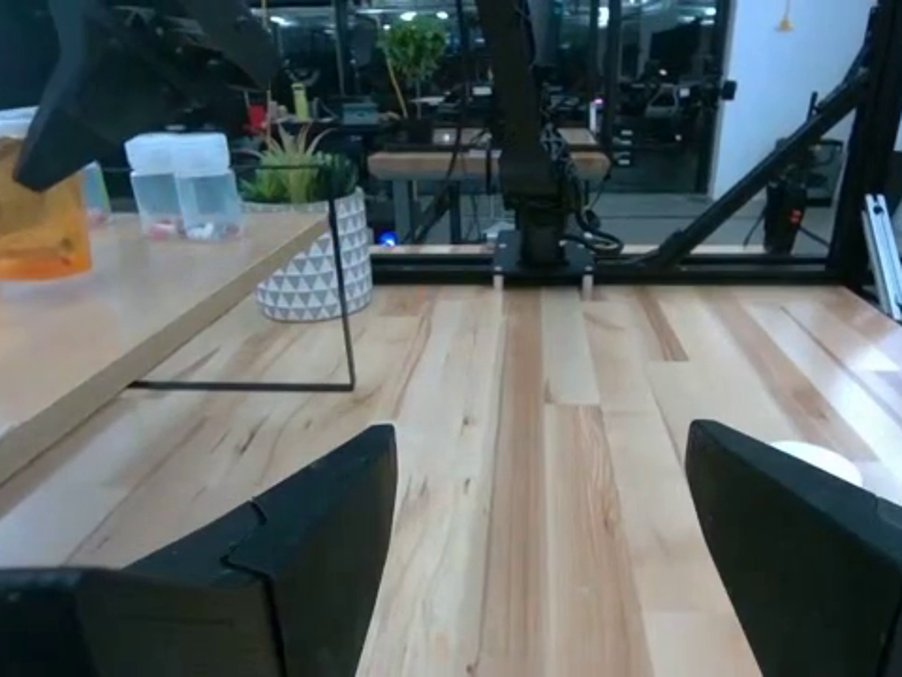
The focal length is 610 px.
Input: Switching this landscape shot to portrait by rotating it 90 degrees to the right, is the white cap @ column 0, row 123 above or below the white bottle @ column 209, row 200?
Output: Above.
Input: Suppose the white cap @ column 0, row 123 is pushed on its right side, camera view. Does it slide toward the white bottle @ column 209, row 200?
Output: No.
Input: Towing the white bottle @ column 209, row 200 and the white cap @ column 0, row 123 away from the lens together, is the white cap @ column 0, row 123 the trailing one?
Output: Yes.
